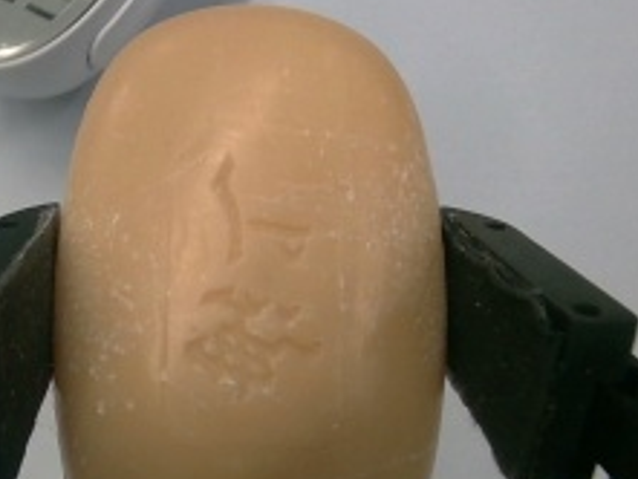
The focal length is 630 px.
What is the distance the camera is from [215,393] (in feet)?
0.255

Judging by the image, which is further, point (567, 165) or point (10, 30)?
point (567, 165)

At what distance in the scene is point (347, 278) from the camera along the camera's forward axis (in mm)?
86

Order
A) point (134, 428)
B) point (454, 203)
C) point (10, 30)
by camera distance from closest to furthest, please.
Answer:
point (134, 428)
point (10, 30)
point (454, 203)

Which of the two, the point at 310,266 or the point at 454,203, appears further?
the point at 454,203

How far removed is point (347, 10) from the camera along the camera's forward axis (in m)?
0.233

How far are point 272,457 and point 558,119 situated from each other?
18.5 centimetres

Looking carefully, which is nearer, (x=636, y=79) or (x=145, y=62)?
(x=145, y=62)

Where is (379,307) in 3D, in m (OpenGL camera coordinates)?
(0.008, -0.009, -0.087)

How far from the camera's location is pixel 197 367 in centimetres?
7.8

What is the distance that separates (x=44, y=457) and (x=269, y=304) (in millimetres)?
149

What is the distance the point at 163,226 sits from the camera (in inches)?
3.29

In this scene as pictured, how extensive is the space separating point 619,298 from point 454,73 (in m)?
0.091

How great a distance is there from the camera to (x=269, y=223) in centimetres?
8.4

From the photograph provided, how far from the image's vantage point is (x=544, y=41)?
0.235m

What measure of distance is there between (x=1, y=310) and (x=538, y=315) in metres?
0.066

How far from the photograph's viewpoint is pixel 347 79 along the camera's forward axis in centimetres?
9.9

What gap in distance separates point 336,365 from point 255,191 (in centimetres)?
2.5

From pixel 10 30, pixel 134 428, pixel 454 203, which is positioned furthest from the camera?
pixel 454 203

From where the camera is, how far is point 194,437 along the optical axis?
77 millimetres

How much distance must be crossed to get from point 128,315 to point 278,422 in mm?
24

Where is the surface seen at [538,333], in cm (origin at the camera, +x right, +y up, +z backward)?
(2.6, -1.2, -8.1)

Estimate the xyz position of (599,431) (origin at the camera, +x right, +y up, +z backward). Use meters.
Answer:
(0.033, -0.023, -0.082)
